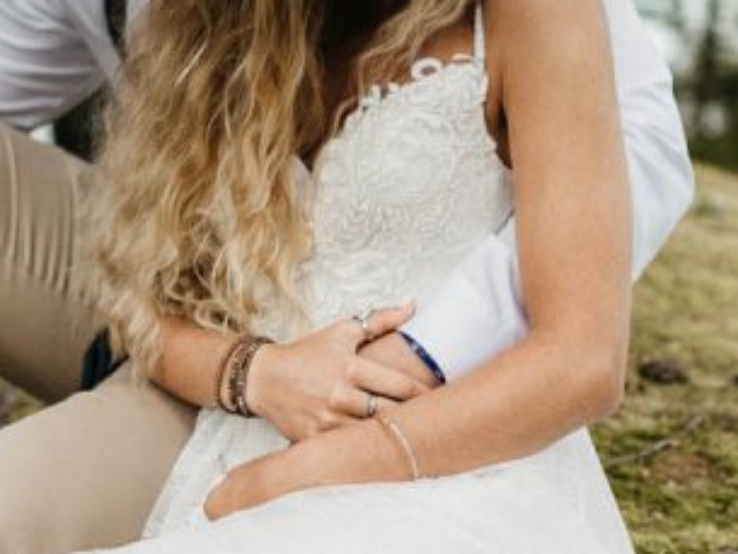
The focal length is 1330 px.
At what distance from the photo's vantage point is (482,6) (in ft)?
7.32

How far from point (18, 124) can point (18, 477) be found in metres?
1.27

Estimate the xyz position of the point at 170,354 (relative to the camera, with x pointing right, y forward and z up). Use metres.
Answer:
(-0.34, 2.30, -0.13)

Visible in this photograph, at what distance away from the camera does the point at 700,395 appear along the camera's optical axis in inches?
135

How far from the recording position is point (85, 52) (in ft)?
9.97

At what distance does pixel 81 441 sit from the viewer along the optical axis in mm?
2152

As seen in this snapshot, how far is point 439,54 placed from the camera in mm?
2266

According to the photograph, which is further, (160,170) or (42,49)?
(42,49)

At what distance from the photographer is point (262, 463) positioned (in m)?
2.05

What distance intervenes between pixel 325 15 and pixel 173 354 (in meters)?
0.67

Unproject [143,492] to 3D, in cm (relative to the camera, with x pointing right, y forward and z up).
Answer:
(-37, 217, -35)

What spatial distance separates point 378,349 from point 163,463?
412mm

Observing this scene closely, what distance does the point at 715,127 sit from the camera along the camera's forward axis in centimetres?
888

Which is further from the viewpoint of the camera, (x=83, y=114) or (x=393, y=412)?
(x=83, y=114)

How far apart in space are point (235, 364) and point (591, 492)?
62 centimetres

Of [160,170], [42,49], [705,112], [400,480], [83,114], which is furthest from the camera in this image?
[705,112]

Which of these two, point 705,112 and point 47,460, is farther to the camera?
point 705,112

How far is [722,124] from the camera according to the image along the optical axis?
8.74m

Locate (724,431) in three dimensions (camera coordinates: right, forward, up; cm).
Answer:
(86, 321, -37)

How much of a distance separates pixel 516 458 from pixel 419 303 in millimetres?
354

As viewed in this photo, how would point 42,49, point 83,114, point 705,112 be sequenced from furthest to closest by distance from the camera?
point 705,112 → point 83,114 → point 42,49

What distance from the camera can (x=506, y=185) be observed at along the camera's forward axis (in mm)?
2271

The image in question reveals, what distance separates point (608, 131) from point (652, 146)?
26 centimetres
